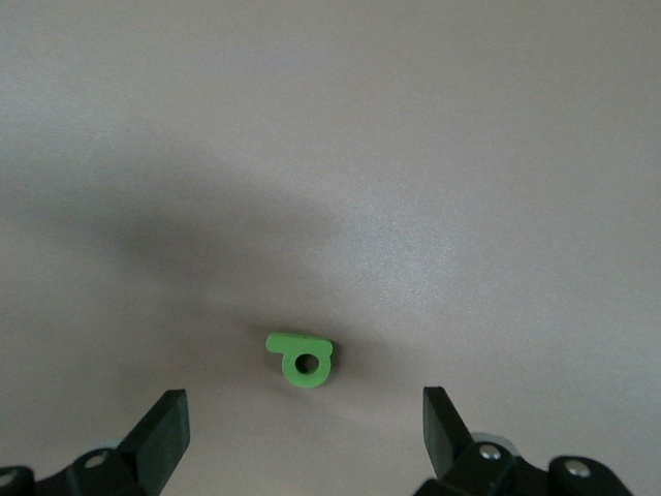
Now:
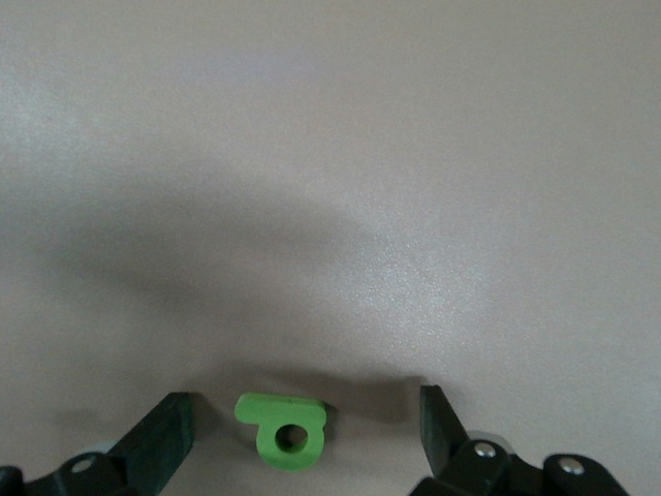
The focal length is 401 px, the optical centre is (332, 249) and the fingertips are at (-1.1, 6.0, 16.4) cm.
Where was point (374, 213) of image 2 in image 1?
[368, 198]
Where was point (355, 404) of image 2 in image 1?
[354, 341]
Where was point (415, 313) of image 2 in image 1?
[399, 274]
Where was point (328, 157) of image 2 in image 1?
[323, 151]
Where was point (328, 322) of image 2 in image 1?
[333, 280]
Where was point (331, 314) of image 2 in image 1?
[335, 274]
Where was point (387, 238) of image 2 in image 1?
[378, 217]
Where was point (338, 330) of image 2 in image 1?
[340, 286]
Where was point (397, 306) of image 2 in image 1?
[385, 269]
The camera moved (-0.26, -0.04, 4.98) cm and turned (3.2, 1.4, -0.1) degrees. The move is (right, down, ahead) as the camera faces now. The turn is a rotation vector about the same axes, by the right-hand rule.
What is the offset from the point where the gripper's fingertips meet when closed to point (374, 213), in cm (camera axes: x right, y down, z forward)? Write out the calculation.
In image 1: (368, 198)
Lens distortion: small
With the camera's turn undone = (368, 198) rotated by (-3.2, -1.4, 0.1) degrees = (358, 221)
Parallax in x = 358 - 374 = -16 px
Pixels from centre = 358 - 332 = 26 px
Depth = (focal length * move right - pixels from centre * move ahead) / parallax = (401 * (-0.26) - 26 * 4.98) / (-16) = (-104.26 - 129.48) / (-16) = -233.74 / (-16) = 14.6 cm
Right of the camera = (x - centre x) * depth / focal length = (374 - 332) * 14.6 / 401 = 1.5 cm
Down from the camera = (y - centre y) * depth / focal length = (213 - 249) * 14.6 / 401 = -1.3 cm
Offset = (right, down, depth) - fingertips = (1.5, -1.3, 14.6) - (-1.1, 6.0, 16.4) = (2.6, -7.3, -1.8) cm
Would the fingertips close on that exact spot? no
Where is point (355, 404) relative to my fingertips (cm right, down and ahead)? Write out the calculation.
In image 1: (354, 341)
Lens distortion: small
With the camera's turn undone = (354, 341) rotated by (-3.2, -1.4, 0.1) degrees = (344, 365)
Parallax in y = 365 - 404 = -39 px
Pixels from centre = 365 - 249 = 116 px
Depth = (focal length * move down - pixels from centre * move ahead) / parallax = (401 * (-0.04) - 116 * 4.98) / (-39) = (-16.04 - 577.68) / (-39) = -593.72 / (-39) = 15.2 cm
Right of the camera = (x - centre x) * depth / focal length = (355 - 332) * 15.2 / 401 = 0.9 cm
Down from the camera = (y - centre y) * depth / focal length = (404 - 249) * 15.2 / 401 = 5.9 cm
Offset = (right, down, depth) - fingertips = (0.9, 5.9, 15.2) - (-1.1, 6.0, 16.4) = (2.0, -0.1, -1.2) cm
Would the fingertips close on that exact spot? yes
